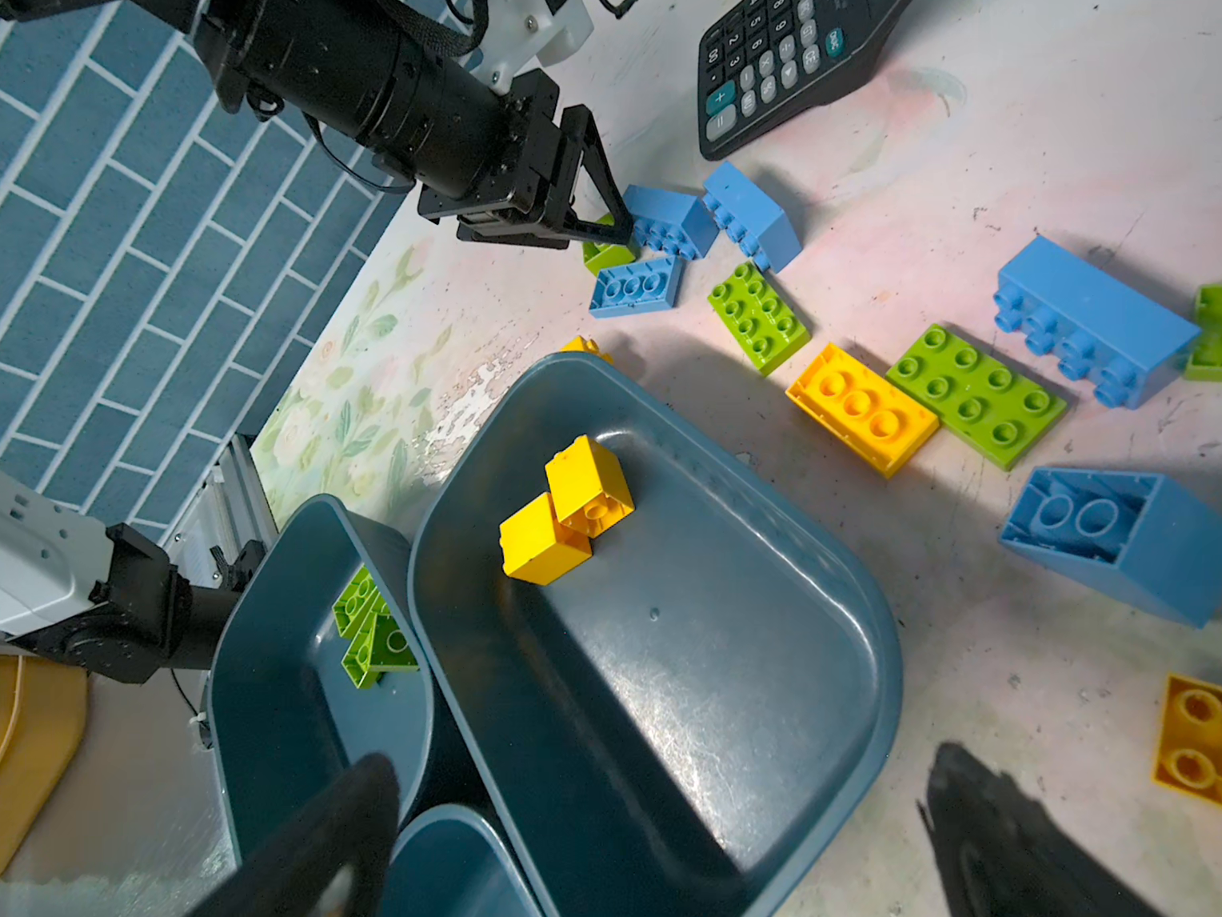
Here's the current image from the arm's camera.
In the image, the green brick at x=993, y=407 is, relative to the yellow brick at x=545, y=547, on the right.
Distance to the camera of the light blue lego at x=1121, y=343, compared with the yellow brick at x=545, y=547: closer.
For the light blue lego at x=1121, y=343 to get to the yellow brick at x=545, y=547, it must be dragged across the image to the left.
